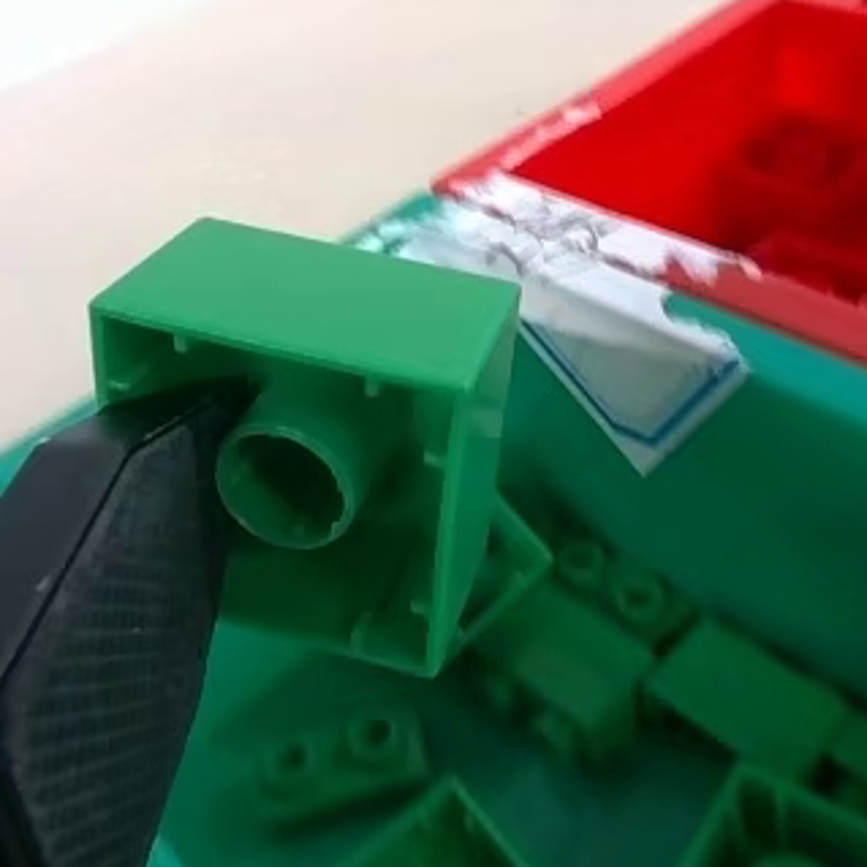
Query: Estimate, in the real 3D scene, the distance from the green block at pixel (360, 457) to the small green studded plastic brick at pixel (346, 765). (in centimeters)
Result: about 10.8 centimeters
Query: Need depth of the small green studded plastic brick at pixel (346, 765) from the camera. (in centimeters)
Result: about 18.1 centimeters
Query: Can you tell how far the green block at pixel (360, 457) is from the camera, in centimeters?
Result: about 9.4 centimeters
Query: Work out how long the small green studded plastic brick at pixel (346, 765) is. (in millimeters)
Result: about 29 millimeters
